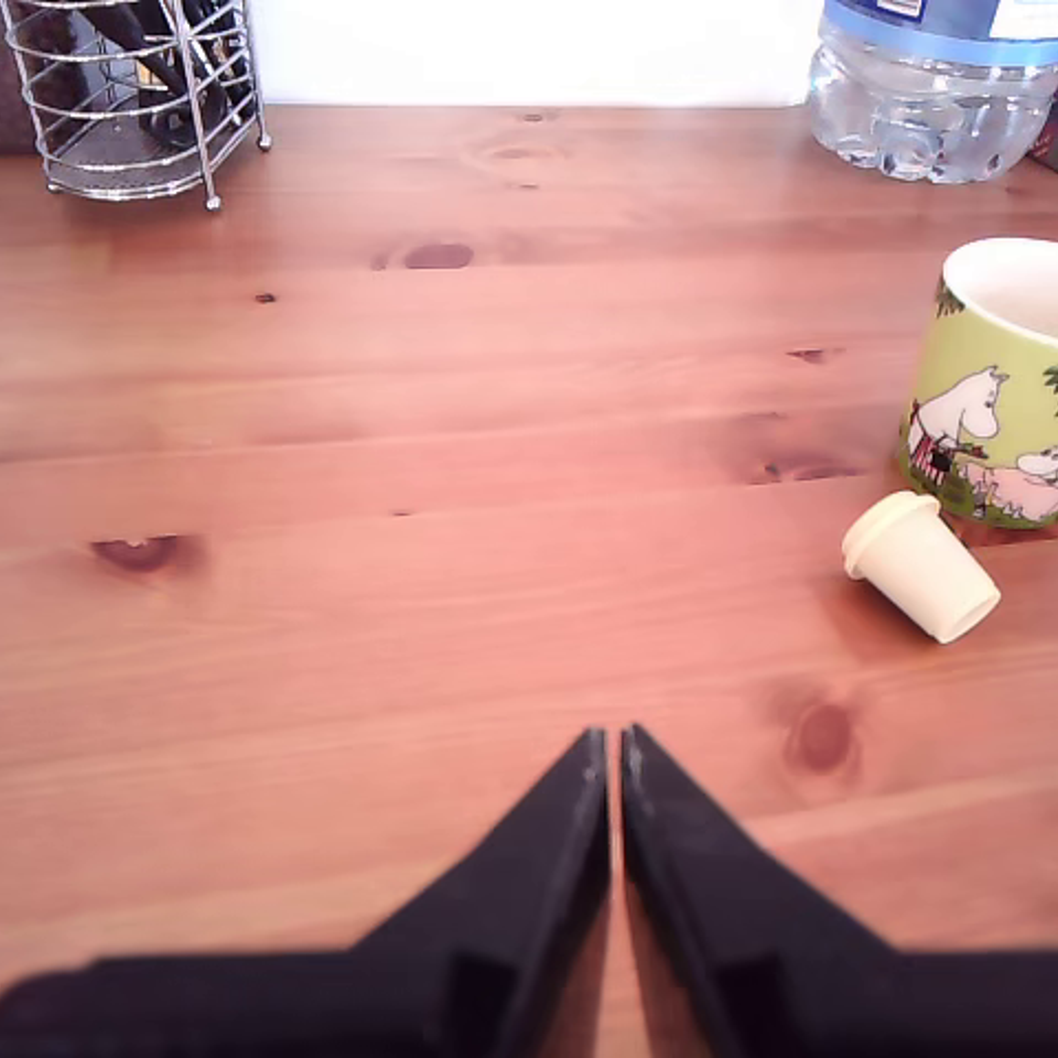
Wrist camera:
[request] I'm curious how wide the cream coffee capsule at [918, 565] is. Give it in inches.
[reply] approximately 1.2 in
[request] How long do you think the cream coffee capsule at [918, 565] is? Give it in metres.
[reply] approximately 0.049 m
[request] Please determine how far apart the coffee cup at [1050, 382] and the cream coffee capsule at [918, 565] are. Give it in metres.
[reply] approximately 0.076 m
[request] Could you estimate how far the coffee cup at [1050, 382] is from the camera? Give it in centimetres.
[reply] approximately 32.8 cm
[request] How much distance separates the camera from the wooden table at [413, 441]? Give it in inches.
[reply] approximately 15.2 in
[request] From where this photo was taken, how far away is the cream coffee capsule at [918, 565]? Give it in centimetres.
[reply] approximately 31.9 cm
